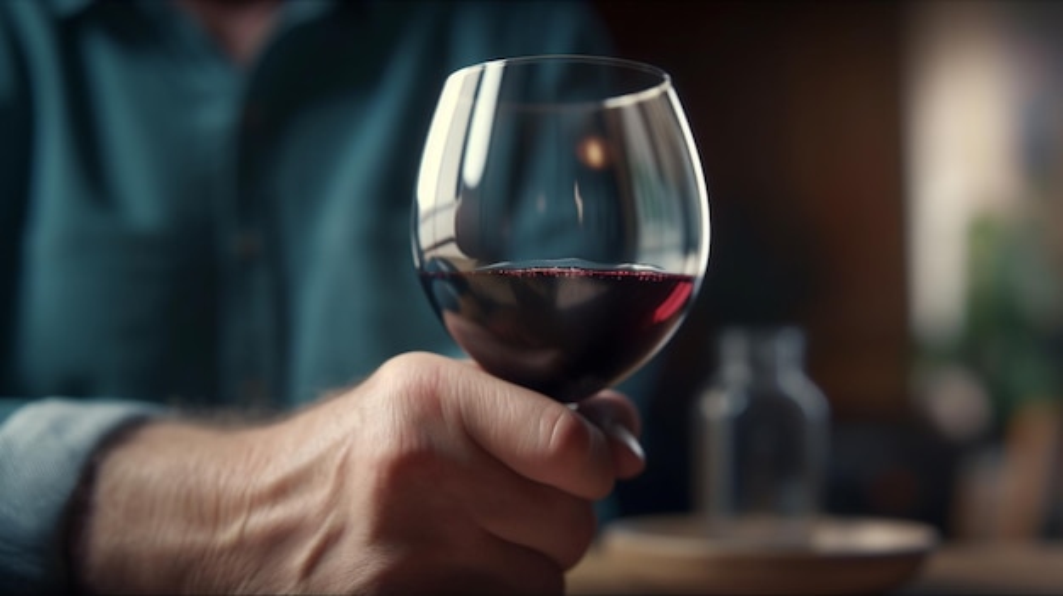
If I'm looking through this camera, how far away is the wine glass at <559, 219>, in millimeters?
About 633 mm.
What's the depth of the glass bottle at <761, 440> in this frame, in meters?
About 1.01 m.
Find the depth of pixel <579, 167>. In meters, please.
About 0.64 m.
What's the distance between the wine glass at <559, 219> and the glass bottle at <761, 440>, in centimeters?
About 41 cm.
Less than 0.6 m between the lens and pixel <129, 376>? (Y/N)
N.
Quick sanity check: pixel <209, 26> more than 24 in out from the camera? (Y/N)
Y.
